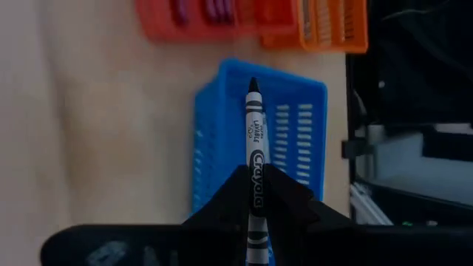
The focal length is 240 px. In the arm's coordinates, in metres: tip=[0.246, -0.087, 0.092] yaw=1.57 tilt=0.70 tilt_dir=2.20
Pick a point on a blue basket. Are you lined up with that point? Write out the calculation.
Blue basket: pixel (294, 94)
Spot straight below the gripper: (179, 162)
Gap right in the picture ≈ 0.099 m
Gap up in the picture ≈ 0.061 m
Picture right, in the arm's axes = (cos(yaw), sin(yaw)) = (cos(1.57), sin(1.57)) = (0.001, 1.000)
Picture up, in the arm's axes = (-sin(yaw), cos(yaw)) = (-1.000, 0.001)
Move = gap right × picture right + gap up × picture up = 0.099 × (0.001, 1.000) + 0.061 × (-1.000, 0.001) = (-0.061, 0.099) m
New position = tip + move = (0.246, -0.087) + (-0.061, 0.099) = (0.185, 0.012) m
Distance to move = √((-0.061)² + 0.099²) = 0.116 m
Lined up (within 0.02 m)? 0.116 ≥ 0.02, so no
